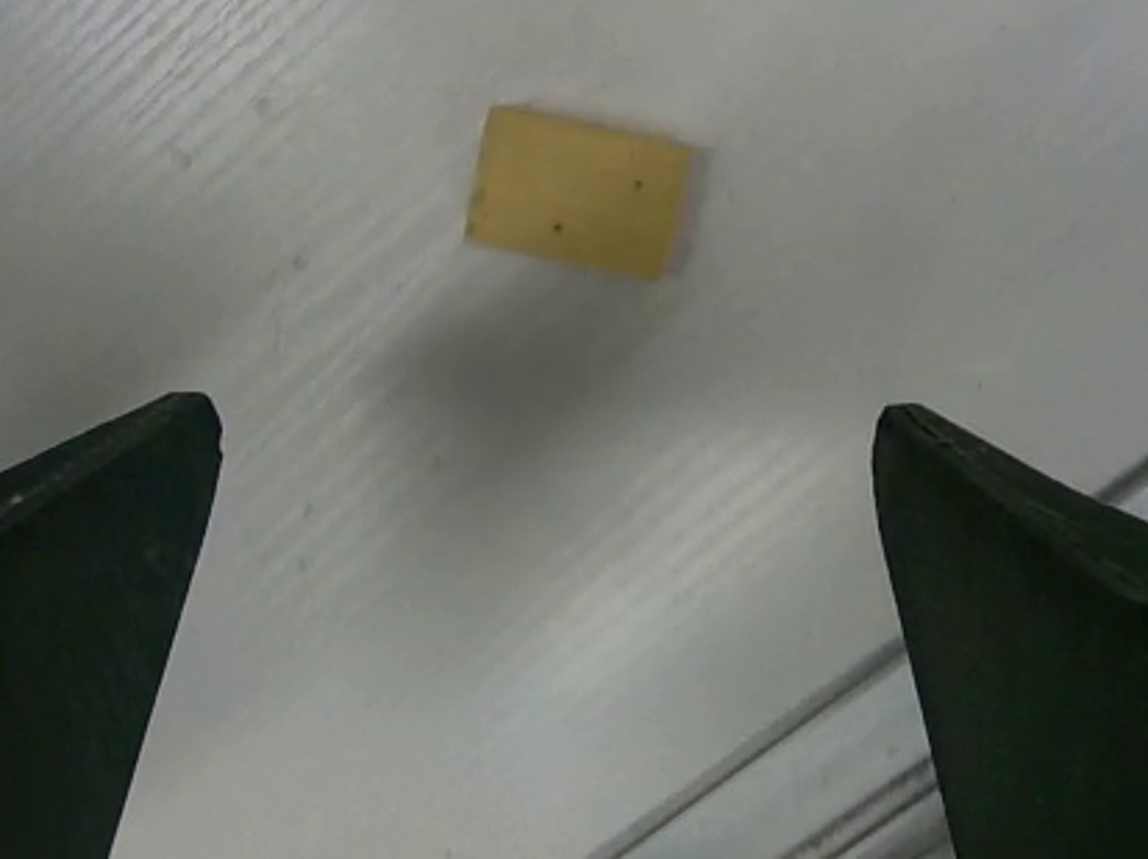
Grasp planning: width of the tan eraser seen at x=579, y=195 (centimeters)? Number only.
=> 2
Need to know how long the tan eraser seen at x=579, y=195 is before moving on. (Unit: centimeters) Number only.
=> 3
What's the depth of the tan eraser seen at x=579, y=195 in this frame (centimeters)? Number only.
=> 17
